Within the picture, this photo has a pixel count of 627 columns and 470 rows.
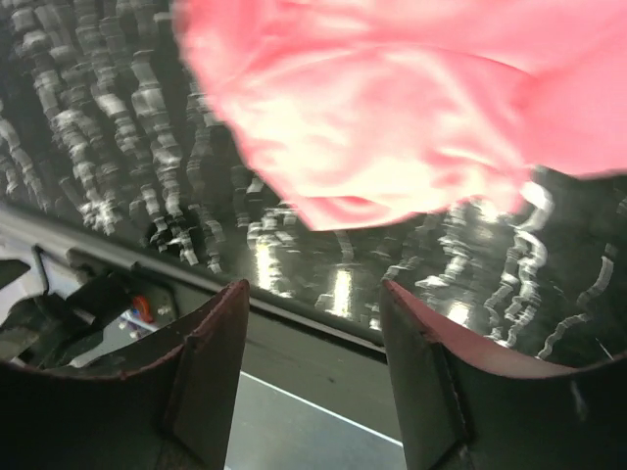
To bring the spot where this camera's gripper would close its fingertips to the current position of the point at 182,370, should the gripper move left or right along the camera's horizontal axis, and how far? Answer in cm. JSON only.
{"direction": "left", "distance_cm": 2.6}

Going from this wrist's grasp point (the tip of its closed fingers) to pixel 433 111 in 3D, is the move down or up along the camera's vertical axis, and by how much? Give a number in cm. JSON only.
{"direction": "up", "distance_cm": 10.0}

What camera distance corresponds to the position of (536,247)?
26.9 centimetres

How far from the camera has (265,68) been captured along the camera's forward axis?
273 mm

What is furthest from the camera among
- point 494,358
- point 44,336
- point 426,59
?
point 44,336

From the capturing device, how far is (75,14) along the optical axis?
1.121 feet

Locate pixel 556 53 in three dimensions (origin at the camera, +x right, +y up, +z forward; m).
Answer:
(0.131, 0.102, 0.208)

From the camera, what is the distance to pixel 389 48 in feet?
0.789

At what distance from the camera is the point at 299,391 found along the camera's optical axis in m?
0.488

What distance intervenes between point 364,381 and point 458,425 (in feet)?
1.234

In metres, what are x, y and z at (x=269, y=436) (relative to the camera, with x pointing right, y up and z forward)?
(-0.074, -0.306, 0.592)

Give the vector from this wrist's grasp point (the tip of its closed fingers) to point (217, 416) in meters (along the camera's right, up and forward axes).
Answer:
(-0.025, -0.029, -0.046)

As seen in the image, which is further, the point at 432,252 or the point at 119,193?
the point at 119,193

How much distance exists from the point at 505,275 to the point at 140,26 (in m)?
0.358

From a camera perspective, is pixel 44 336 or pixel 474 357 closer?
pixel 474 357

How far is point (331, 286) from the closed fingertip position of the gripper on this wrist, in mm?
228

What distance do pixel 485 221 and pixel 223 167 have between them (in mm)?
230

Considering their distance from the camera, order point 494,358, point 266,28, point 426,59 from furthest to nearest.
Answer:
point 266,28, point 426,59, point 494,358

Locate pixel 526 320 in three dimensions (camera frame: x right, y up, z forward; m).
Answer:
(0.165, -0.064, 0.301)

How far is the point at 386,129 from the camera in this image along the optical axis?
25.5 centimetres

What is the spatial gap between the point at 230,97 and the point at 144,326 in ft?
1.383

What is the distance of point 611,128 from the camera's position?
0.706 feet

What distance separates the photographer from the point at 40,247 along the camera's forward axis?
60.7 centimetres

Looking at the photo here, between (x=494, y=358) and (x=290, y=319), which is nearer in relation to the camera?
(x=494, y=358)

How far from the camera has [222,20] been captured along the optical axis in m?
0.267

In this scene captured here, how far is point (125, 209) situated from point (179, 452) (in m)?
0.440

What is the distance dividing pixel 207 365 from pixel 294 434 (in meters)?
0.525
